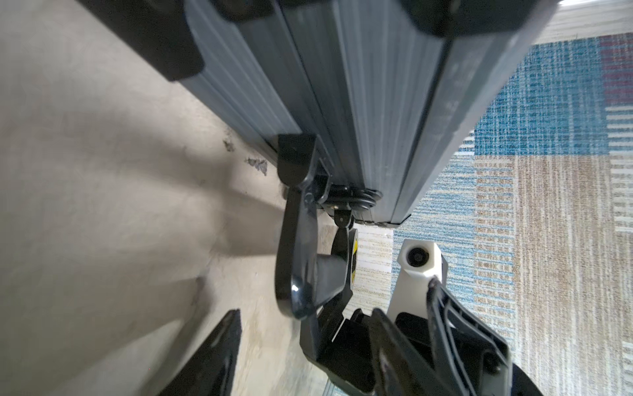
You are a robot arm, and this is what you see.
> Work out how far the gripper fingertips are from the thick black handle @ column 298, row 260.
3.5 centimetres
